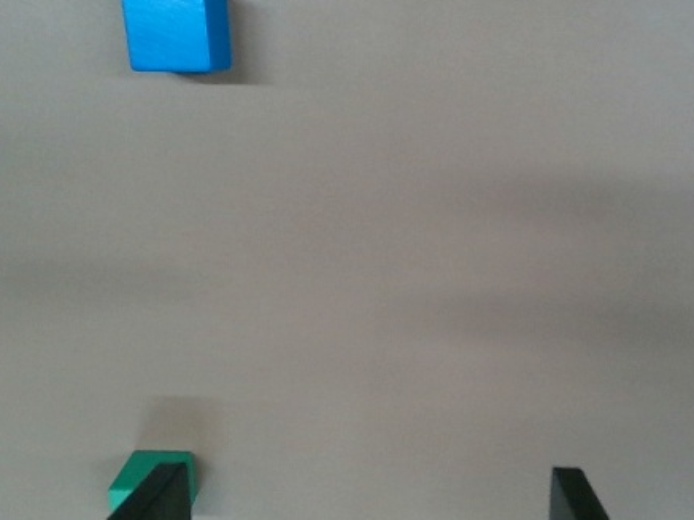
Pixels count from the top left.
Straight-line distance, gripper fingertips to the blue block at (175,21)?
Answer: 31.0 centimeters
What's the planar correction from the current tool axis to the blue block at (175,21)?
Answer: left: 13.0 centimeters, then up: 17.6 centimeters
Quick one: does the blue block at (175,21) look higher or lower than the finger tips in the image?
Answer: higher
